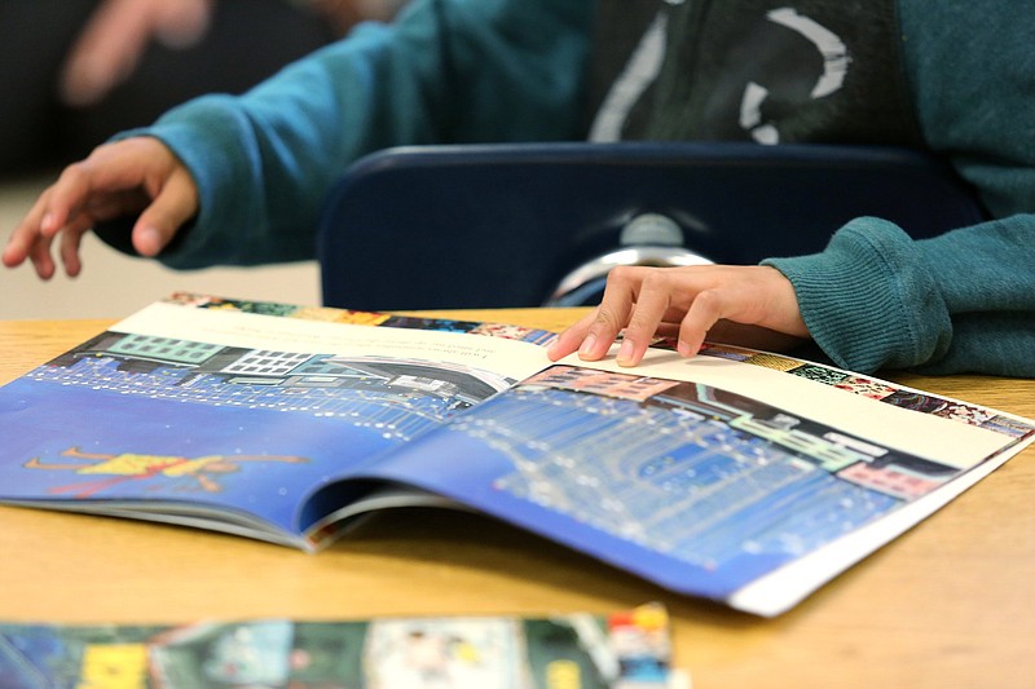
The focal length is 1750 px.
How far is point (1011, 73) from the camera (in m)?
0.932
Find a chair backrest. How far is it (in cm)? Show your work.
Location: (593, 210)
Edge pixels: (318, 241), (960, 184)
Span in the image = sqrt((960 - 318)**2 + (241 - 184)**2) = 645 px
Real span ~ 38.0 cm
Depth = focal length * real span / span in the image = 1750 * 38.0 / 645 = 103.1 cm
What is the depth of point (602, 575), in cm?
66.9
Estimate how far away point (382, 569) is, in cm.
67.7
